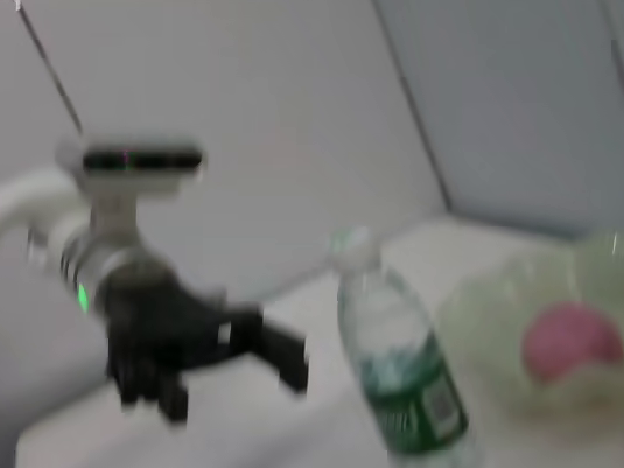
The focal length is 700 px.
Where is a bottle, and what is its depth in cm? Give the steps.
Pixel: (388, 339)
Endpoints: (356, 375), (438, 344)
Apparent span = √((438 - 356)² + (375 - 344)²) = 88 px
Real span ≈ 5.4 cm
Distance = focal length · real span / apparent span = 700 · 5.4 / 88 = 43.0 cm
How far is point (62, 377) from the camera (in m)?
0.83
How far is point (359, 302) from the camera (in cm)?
42.7
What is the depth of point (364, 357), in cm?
43.4
